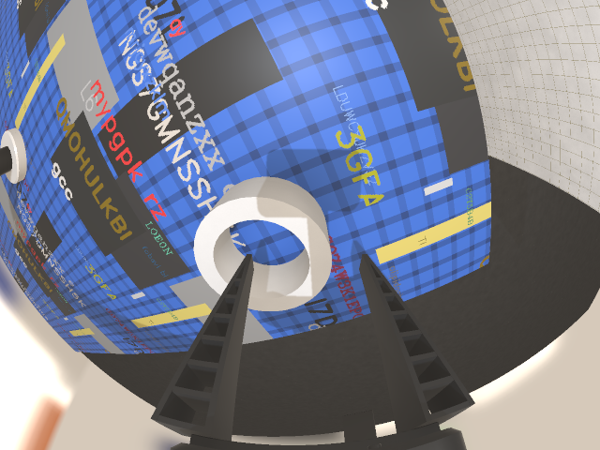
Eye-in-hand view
Input: Taking the surface at (401,15) as the closer one, how much farther is the surface at (445,192)? Tell me briefly.
Output: Roughly 2.8 inches farther from the camera.
Input: Could you figure out which of the surface at (125,117) and the surface at (101,283) is farther away? Tell me briefly.
Output: I'd go with the surface at (101,283).
Input: How far off is the surface at (235,9) from whoever took this picture? Tell me briefly.
Output: That's 5.0 inches.
Input: How far back from the lens is the surface at (528,220)? Tell me briefly.
Output: Somewhere near 42.1 inches.
Input: From the camera, how far is the surface at (352,219)? Tell me briefly.
Output: 8.4 inches from the camera.
Input: Please estimate how far the surface at (125,117) lies from the surface at (445,192). Tell me briefly.
Output: Looks like 12.5 inches.
